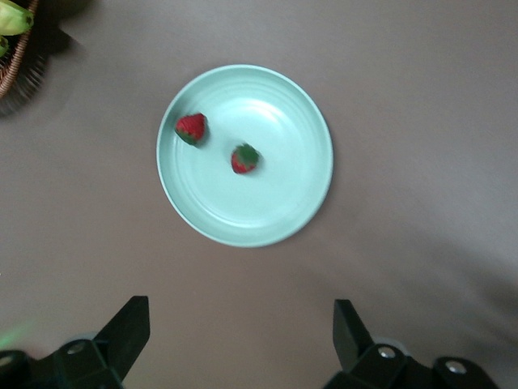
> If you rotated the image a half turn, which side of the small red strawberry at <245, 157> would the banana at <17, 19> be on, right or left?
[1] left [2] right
[2]
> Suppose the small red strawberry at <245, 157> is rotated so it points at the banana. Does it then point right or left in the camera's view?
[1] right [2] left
[2]
